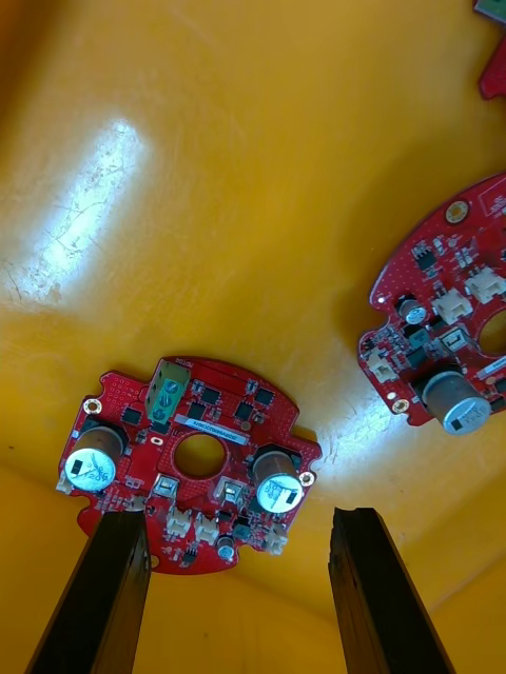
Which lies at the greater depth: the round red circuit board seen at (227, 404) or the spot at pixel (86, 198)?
I think the round red circuit board seen at (227, 404).

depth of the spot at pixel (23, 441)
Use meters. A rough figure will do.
0.16 meters.

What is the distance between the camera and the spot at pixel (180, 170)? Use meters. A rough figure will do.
The camera is 0.12 meters from the spot at pixel (180, 170).

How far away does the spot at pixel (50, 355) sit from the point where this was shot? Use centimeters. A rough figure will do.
I'd say 14 centimeters.

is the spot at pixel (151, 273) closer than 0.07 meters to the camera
no

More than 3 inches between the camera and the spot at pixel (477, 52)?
yes

